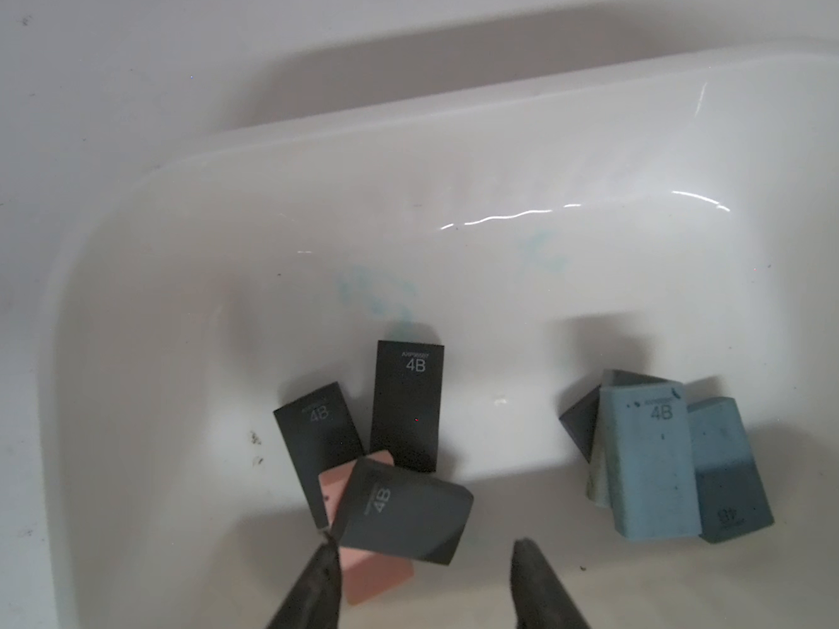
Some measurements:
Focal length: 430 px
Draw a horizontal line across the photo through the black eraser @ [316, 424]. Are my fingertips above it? No.
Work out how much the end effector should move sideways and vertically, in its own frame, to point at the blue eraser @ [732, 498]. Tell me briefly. Move 0.113 m to the right and 0.036 m down.
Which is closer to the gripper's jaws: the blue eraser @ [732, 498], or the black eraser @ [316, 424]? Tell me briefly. The black eraser — that one's closer.
